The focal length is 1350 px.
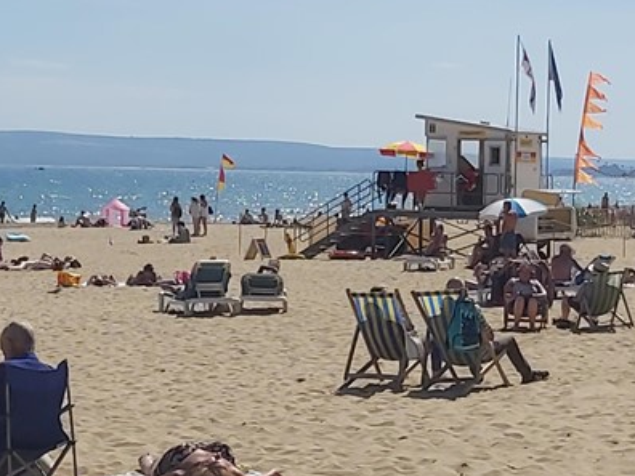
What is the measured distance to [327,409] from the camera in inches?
358

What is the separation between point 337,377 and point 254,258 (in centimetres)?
1538

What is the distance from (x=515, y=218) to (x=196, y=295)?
558 centimetres

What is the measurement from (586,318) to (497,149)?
13.5 m

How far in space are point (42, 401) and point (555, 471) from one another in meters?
2.66

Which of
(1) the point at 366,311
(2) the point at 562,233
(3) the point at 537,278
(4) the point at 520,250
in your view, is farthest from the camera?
(2) the point at 562,233

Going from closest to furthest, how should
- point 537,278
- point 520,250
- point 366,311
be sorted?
point 366,311 < point 537,278 < point 520,250

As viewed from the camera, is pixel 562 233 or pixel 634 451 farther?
pixel 562 233

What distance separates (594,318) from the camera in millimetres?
13404

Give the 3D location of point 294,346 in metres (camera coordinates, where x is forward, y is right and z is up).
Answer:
(12.49, -0.21, -1.01)

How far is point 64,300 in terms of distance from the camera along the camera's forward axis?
17.6 m

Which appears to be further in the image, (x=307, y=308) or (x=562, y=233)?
(x=562, y=233)

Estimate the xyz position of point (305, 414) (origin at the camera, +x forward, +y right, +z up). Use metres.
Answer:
(8.93, -0.08, -1.16)

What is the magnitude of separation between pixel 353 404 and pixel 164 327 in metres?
5.25

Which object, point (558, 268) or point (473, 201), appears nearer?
point (558, 268)

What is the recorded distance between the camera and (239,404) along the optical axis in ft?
30.5

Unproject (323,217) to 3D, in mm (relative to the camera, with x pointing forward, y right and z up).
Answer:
(27869, 116, 430)

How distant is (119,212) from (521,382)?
3495 cm

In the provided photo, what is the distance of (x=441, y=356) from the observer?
393 inches

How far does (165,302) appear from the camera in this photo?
1589cm

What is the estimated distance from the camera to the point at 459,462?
7295mm

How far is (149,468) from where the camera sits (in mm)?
6842

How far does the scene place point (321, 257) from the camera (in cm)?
2587
